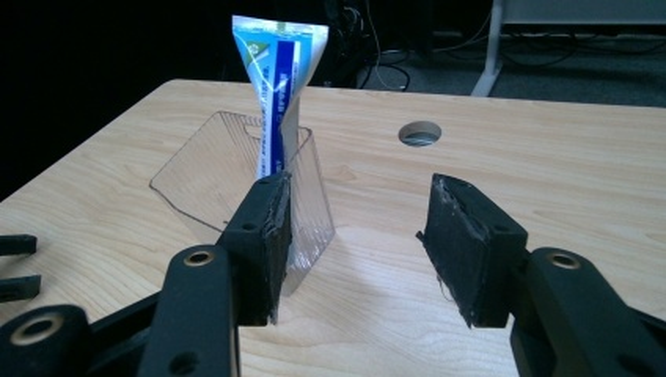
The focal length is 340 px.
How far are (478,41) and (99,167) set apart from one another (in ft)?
6.070

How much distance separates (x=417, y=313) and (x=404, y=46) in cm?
196.7

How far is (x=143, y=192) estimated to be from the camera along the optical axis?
44.1cm

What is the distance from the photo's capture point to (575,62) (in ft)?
5.085

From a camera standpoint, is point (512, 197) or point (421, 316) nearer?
point (421, 316)

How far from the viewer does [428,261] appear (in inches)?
11.19

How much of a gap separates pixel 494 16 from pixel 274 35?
4.971 ft

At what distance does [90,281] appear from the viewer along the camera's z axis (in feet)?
1.166

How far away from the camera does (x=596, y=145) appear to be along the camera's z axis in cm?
33.3

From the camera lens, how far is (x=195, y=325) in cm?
5.3

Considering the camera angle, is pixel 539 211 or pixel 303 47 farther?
pixel 539 211

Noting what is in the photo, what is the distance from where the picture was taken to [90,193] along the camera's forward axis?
1.530 ft

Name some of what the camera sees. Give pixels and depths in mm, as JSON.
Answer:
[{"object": "container", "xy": [236, 178], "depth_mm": 338}, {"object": "tube", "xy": [277, 95], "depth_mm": 210}]

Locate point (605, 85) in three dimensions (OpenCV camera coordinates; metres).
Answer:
(1.134, -0.430, 1.398)

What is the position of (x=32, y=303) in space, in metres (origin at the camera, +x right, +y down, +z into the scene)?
(-0.312, 0.119, 0.353)

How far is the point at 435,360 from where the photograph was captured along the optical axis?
9.09 inches

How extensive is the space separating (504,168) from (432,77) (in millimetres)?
1499

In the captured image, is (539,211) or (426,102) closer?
(539,211)
